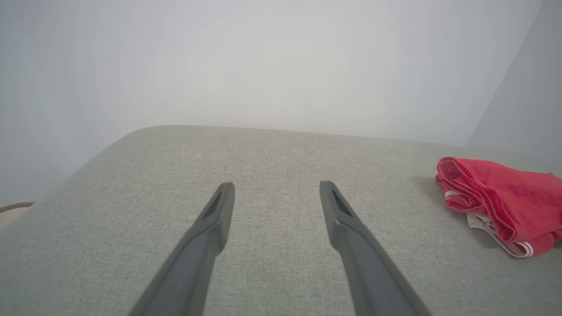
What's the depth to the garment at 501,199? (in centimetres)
24.0 cm.
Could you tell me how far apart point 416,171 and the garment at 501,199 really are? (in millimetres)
123 mm.
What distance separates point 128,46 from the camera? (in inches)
22.5 in.
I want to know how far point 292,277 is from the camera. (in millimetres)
200 mm.
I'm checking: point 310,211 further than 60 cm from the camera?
No.
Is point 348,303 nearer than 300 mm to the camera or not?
Yes.
